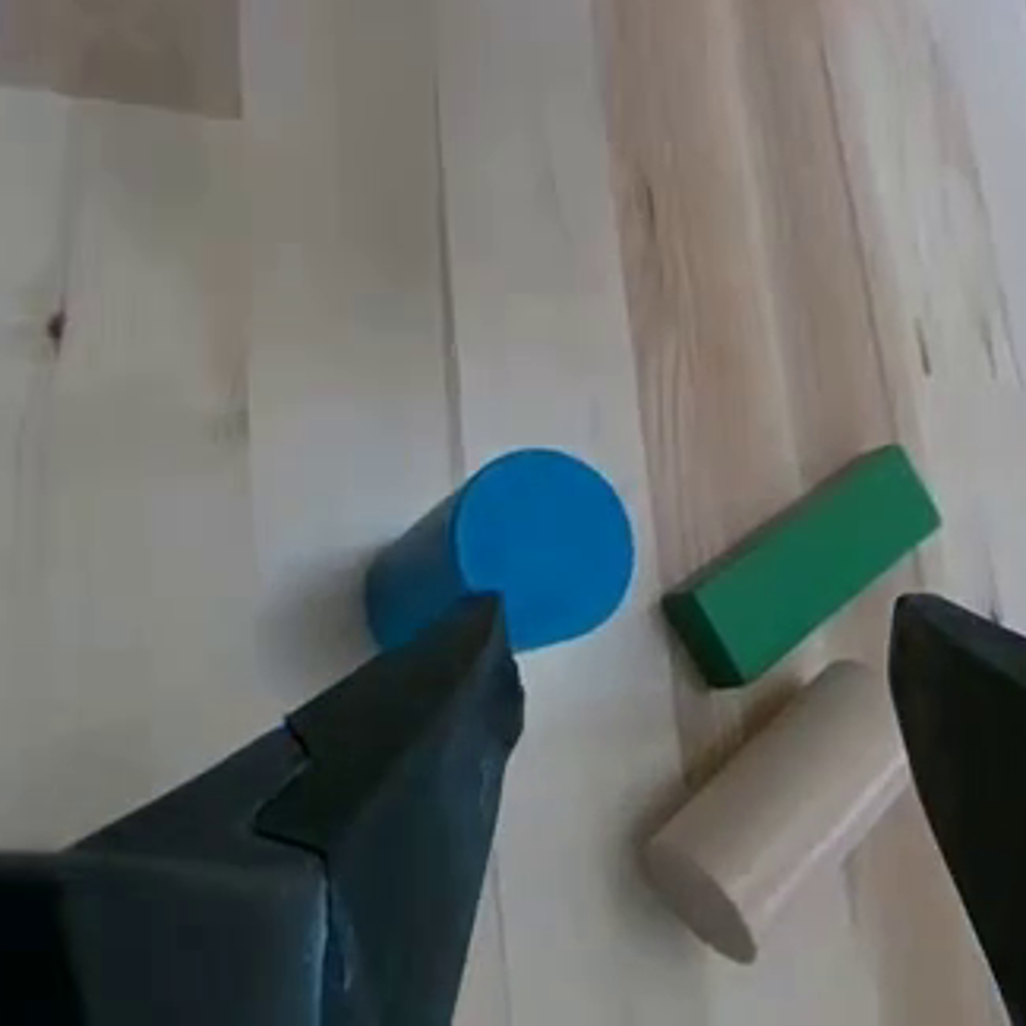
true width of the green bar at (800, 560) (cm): 2.6
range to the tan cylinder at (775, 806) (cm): 20.2
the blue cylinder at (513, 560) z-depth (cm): 15.0
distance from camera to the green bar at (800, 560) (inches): 9.2
